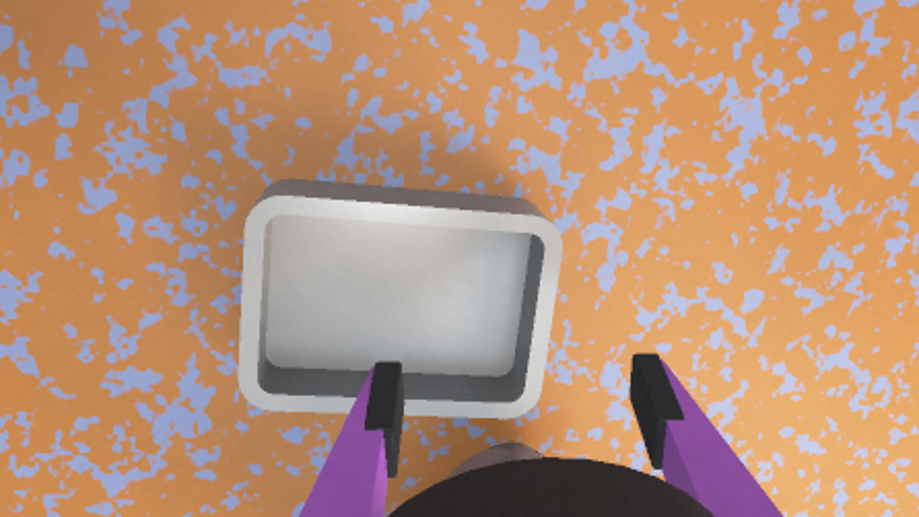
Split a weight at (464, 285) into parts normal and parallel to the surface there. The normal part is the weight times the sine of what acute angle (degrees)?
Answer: 90°
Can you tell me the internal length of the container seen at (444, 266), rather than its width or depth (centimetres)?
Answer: 8.1 cm
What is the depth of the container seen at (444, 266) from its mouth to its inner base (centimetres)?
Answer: 1.8 cm
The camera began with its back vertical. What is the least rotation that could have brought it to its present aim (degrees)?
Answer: 71°
